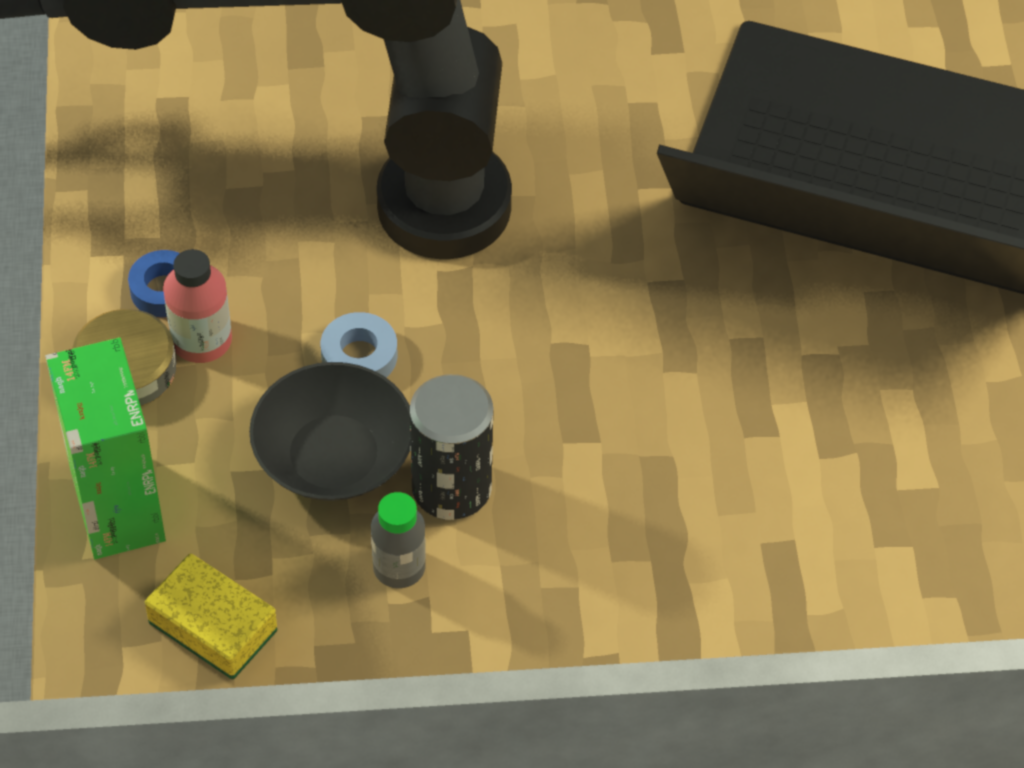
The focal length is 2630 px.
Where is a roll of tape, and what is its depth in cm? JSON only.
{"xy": [365, 332], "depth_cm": 225.2}
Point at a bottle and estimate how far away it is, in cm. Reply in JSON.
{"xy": [398, 541], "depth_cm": 207.0}
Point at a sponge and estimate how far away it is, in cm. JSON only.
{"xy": [211, 616], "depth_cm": 206.5}
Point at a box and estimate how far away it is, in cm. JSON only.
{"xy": [107, 447], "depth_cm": 201.3}
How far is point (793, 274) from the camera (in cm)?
231.3
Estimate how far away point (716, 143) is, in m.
2.38
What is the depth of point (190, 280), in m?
2.17
